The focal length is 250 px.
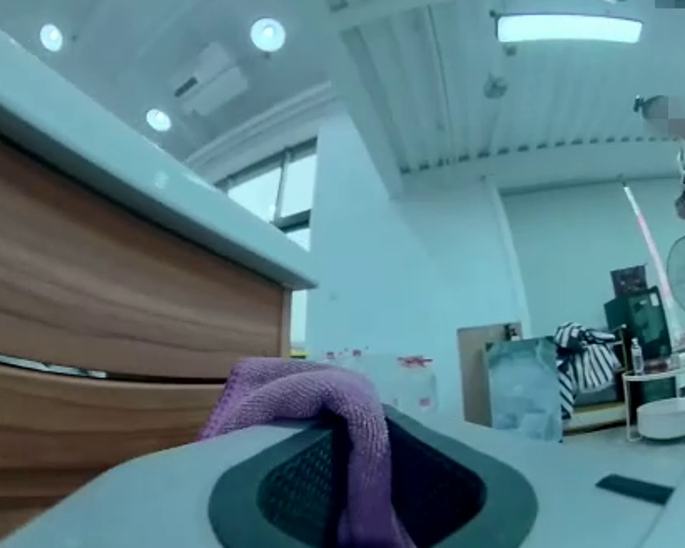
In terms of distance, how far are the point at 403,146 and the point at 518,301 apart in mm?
2039

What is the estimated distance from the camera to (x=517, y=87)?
1.729 m

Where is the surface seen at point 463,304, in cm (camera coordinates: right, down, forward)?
(119.9, 30.4, 233.6)

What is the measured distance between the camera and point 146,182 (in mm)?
90

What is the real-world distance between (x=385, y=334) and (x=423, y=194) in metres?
1.731

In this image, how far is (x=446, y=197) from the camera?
2774 mm

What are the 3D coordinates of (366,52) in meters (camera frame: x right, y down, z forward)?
(0.166, -1.750, 1.630)

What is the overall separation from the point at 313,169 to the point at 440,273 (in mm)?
3009

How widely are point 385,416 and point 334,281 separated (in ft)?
9.630

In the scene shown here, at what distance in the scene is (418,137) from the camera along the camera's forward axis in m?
2.473

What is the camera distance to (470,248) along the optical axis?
248.6cm

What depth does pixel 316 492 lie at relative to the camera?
6.9cm

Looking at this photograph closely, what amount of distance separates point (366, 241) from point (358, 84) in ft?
5.602

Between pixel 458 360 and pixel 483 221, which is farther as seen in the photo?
pixel 483 221

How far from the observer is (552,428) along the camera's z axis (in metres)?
1.261

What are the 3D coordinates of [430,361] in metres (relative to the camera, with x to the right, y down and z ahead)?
(0.716, 0.722, 1.934)

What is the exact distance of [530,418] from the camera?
1353 millimetres

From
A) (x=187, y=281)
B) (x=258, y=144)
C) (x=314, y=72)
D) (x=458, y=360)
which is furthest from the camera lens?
(x=258, y=144)

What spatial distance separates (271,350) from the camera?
0.175 metres

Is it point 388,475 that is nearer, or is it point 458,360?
point 388,475

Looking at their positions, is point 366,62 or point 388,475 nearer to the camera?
point 388,475

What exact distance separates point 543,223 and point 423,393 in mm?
2340

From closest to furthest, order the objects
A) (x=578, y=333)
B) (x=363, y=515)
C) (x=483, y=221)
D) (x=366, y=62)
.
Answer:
(x=363, y=515), (x=578, y=333), (x=366, y=62), (x=483, y=221)
